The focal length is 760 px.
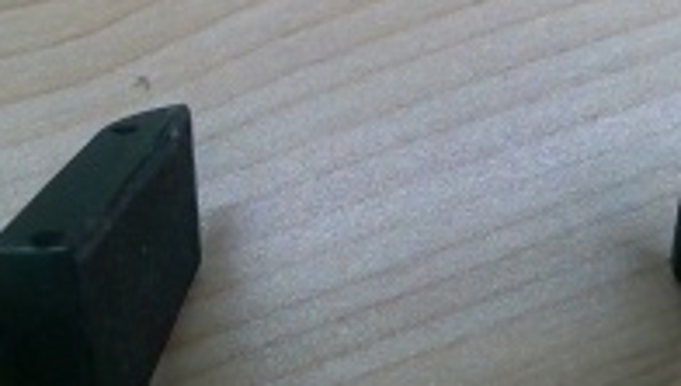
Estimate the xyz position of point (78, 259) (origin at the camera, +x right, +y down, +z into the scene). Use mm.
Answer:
(-25, 6, 73)

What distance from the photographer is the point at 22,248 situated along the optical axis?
7.3 centimetres

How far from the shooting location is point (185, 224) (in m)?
0.113

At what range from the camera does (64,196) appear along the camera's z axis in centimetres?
8.3

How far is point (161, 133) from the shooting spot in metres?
0.098

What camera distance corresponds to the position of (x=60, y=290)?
0.243 ft

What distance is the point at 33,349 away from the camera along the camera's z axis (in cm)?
7.6

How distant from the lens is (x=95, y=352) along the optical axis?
77mm

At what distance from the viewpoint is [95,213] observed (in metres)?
0.079

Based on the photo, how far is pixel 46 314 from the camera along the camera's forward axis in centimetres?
7.5

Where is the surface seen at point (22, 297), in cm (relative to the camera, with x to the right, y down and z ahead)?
(-3.0, 1.0, 7.4)
